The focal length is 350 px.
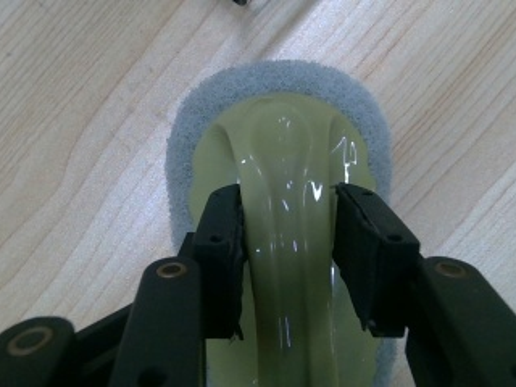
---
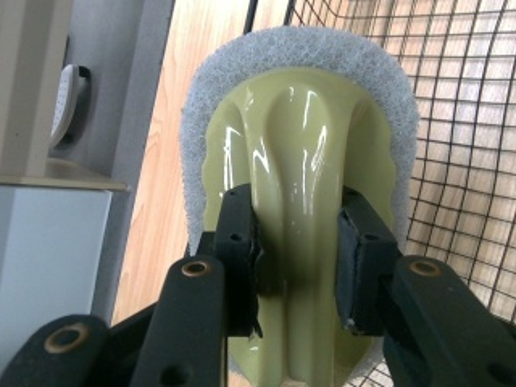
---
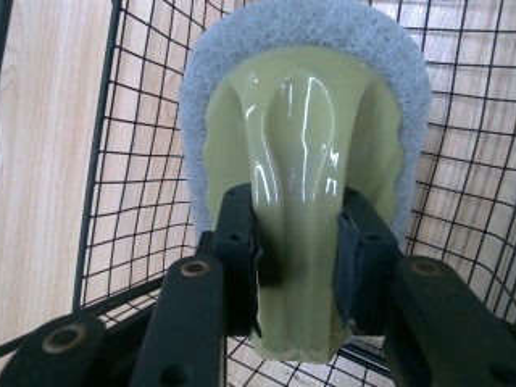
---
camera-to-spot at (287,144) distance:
3.4 in.
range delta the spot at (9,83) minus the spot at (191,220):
2.8 in.
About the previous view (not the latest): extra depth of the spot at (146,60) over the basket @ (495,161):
49.1 in.
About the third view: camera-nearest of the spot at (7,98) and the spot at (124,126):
The spot at (124,126).
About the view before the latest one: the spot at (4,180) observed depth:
43.0 in.
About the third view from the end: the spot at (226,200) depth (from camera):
3.7 in.
